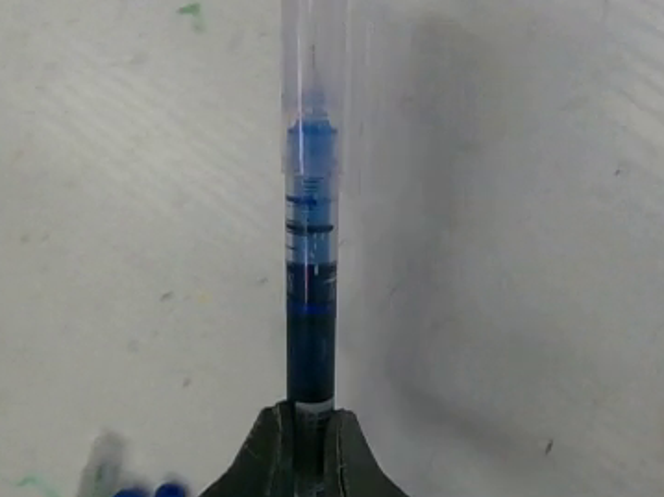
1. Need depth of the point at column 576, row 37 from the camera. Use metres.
0.157 m
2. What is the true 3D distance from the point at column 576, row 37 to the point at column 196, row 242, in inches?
4.0 in
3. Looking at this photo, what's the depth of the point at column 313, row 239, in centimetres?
13.1 cm
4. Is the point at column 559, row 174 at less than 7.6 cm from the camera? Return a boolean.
false
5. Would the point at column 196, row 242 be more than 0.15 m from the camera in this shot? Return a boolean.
true
